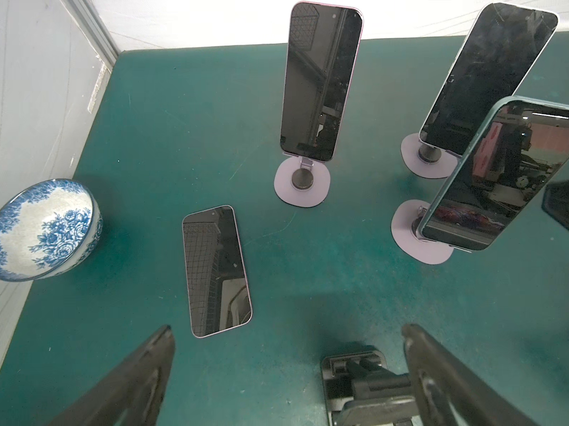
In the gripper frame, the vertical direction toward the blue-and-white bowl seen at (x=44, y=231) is down.
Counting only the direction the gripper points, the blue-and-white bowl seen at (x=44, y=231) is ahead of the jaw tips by 20 centimeters.
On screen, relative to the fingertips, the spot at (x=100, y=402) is lower.
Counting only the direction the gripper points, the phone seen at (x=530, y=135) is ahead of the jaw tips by 13 centimeters.
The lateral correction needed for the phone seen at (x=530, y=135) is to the right.
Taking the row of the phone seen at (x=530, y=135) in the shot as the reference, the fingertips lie below it.
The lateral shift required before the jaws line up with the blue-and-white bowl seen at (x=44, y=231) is 32 centimeters to the left.
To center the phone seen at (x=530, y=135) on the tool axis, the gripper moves 19 centimeters to the right and 5 centimeters up.
